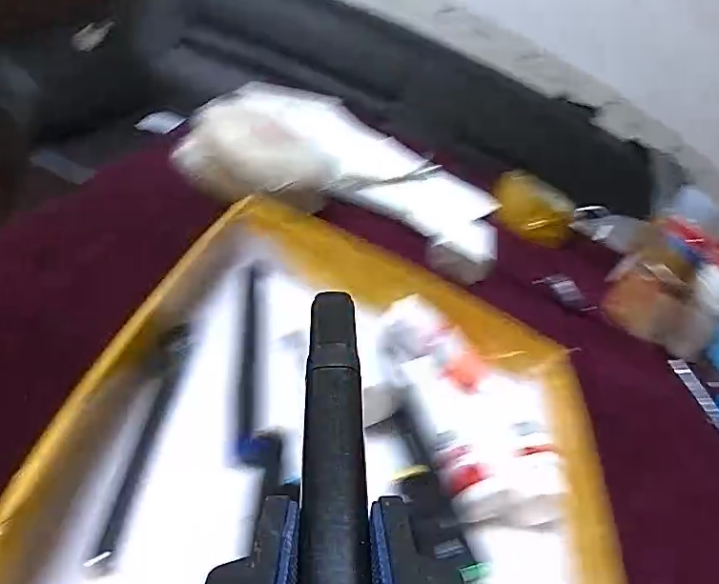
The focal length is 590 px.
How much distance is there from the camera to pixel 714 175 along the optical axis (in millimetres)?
1768

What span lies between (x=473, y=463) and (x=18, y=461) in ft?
0.65

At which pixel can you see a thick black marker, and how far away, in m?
[333, 463], 0.123 m

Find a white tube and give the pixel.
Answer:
[481, 425]

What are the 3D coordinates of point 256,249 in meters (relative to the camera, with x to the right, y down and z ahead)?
(-0.063, -0.027, 0.356)

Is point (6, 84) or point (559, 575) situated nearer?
point (559, 575)

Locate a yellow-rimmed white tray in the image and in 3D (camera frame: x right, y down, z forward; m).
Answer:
(595, 558), at (0.112, 0.121, 0.239)

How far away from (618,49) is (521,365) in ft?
5.51

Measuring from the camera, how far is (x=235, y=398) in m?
0.26

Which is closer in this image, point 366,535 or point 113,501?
point 366,535

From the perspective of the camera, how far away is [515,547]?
265 millimetres

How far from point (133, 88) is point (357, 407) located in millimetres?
1504

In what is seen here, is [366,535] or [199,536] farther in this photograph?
[199,536]

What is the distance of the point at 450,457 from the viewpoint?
0.892 ft

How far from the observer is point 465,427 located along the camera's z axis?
0.935 feet

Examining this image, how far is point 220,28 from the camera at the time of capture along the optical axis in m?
1.50

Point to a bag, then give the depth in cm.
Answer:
(323, 158), 46.4 cm

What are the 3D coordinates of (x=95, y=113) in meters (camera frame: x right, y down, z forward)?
(-0.617, -0.442, 1.265)

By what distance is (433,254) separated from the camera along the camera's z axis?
0.52 m

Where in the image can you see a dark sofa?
[361,44]

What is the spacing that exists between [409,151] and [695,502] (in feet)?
1.77

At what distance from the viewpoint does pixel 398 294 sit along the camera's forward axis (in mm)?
367
